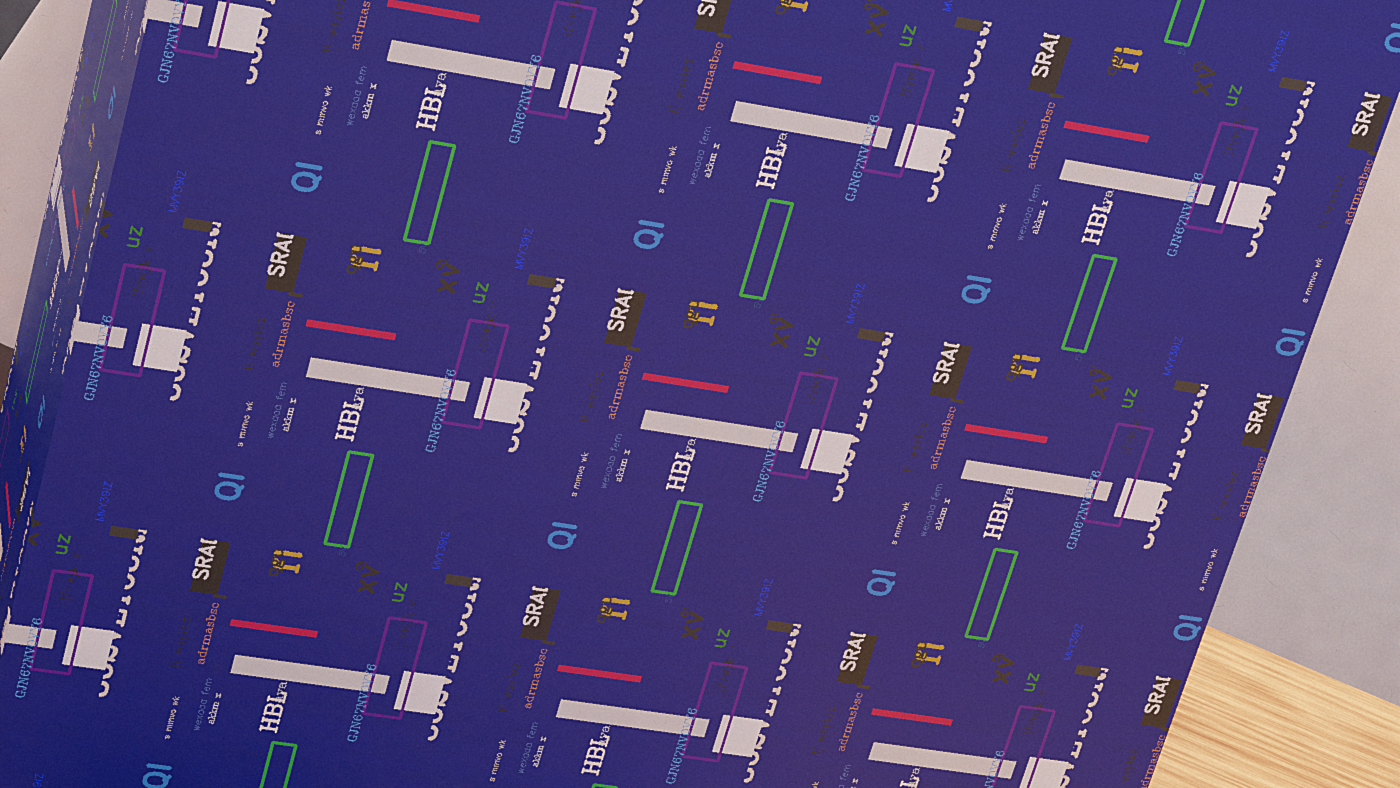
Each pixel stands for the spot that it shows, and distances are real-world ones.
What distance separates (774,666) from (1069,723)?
54 mm

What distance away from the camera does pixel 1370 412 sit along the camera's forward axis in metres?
1.167

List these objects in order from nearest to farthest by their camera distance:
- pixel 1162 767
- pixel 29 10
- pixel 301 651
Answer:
pixel 301 651 < pixel 29 10 < pixel 1162 767

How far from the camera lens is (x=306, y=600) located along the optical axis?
727mm

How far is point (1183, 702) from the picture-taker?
40.37 inches

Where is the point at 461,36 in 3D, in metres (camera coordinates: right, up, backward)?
(-0.037, 0.055, -0.685)

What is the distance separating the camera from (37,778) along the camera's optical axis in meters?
0.734

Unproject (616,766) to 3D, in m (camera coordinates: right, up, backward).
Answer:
(-0.014, -0.063, -0.753)

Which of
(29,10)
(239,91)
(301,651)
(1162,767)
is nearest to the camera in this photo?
(239,91)

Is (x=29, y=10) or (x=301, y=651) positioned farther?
(x=29, y=10)

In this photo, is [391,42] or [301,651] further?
[301,651]

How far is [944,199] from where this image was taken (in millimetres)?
713

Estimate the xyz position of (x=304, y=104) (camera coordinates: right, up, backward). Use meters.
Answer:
(-0.061, 0.044, -0.686)

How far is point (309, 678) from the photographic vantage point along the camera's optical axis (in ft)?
2.409

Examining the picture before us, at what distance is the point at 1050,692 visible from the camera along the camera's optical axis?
762 mm

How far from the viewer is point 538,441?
0.721 m

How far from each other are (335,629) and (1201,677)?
0.356m

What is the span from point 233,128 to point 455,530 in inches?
3.20

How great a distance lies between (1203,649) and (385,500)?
374mm

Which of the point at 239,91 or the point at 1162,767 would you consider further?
the point at 1162,767

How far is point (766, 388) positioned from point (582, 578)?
0.146 feet

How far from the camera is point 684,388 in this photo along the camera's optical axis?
0.721 m

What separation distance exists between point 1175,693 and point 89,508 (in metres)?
0.190
